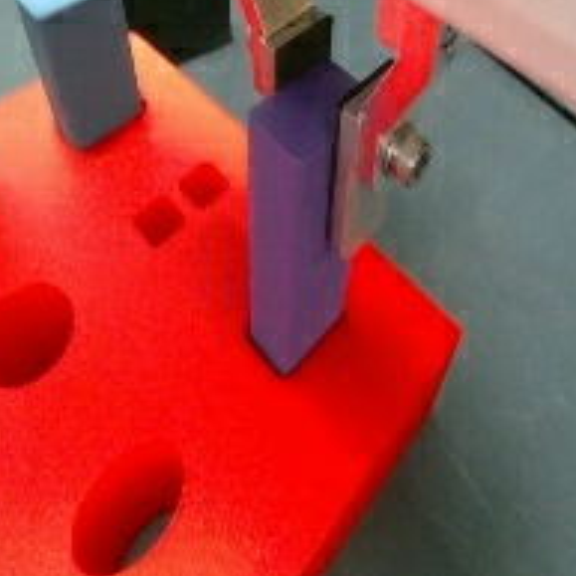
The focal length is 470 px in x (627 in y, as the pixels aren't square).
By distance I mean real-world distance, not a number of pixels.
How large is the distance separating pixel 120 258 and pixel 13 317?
46mm

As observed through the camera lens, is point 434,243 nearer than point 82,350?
No

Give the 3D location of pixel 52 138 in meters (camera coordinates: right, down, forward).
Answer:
(-0.116, -0.055, 0.230)

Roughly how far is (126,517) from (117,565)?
0.02 metres

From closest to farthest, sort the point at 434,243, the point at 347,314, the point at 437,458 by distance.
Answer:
the point at 347,314 → the point at 437,458 → the point at 434,243

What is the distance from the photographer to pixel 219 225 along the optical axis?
0.679 feet

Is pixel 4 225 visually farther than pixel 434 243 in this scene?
No

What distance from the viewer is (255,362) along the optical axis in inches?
6.88

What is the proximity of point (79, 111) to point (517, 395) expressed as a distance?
23.4cm

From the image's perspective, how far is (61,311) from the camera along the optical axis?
0.20m

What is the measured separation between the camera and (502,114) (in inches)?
13.38

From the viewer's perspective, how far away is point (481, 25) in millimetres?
64

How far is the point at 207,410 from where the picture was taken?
6.48 inches

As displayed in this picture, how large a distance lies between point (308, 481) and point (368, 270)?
7.5cm

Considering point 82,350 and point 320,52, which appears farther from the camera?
point 82,350

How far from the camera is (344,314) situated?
18.7cm

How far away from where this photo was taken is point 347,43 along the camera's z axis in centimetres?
37.7

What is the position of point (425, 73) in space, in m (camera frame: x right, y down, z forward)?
(0.030, -0.035, 0.102)

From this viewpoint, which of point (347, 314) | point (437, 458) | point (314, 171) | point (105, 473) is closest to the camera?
point (314, 171)

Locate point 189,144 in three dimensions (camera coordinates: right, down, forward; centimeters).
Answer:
(-4.9, -5.3, 23.2)

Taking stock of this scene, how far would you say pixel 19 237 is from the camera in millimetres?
199

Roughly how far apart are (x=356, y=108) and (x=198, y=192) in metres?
0.13

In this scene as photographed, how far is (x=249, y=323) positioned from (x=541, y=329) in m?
0.17
